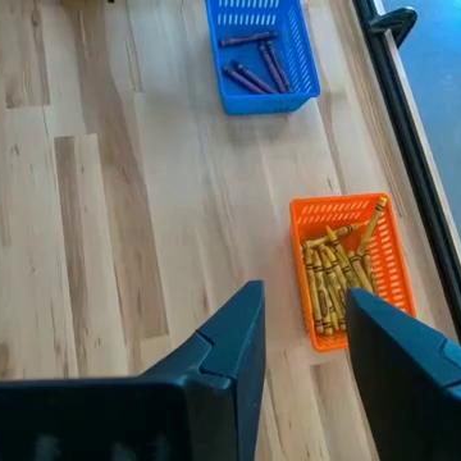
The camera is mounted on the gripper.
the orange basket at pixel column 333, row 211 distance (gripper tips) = 349 mm
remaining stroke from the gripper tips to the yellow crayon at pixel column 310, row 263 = 318 mm
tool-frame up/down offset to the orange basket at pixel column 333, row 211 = down 83 mm
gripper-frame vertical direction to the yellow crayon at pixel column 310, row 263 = down
